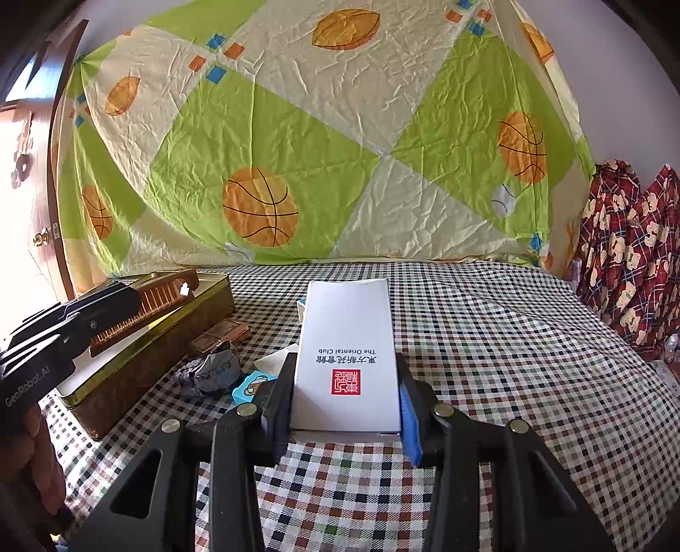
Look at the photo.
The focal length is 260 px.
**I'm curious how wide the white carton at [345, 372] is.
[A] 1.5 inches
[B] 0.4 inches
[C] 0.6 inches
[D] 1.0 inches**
[A] 1.5 inches

